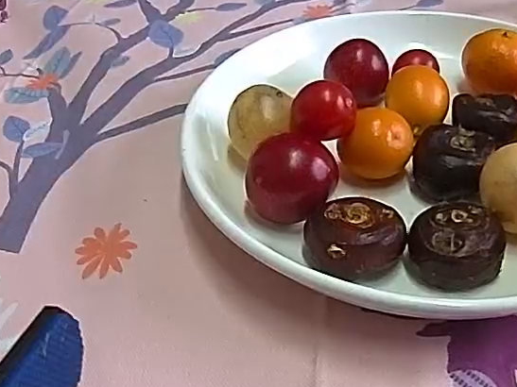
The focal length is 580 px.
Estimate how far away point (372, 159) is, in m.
0.272
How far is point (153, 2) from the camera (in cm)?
50.8
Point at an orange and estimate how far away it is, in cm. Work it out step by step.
Pixel: (381, 141)
Opposite edges: (358, 178), (394, 111)
Size in pixels = √((394 - 358)² + (178 - 111)²) = 76 px
Real size ≈ 3.6 cm
Depth = focal length · real size / size in pixels = 580 · 3.6 / 76 = 27.5 cm
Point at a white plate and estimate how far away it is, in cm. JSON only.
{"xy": [286, 59], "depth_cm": 36.2}
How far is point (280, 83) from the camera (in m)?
0.352
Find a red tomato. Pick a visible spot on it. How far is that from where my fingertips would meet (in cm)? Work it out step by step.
Where the fingertips would meet: pixel (316, 304), depth ≈ 13.1 cm
Red tomato: pixel (323, 111), depth ≈ 26.3 cm
Ahead = object depth - fingertip depth = 26.3 - 13.1 = 13.2 cm
Right of the fingertips ≈ 0.3 cm
Down from the fingertips ≈ -5.3 cm
Straight-line distance = √(ahead² + right² + down²) = √(13.2² + 0.3² + (-5.3)²) = 14.2 cm
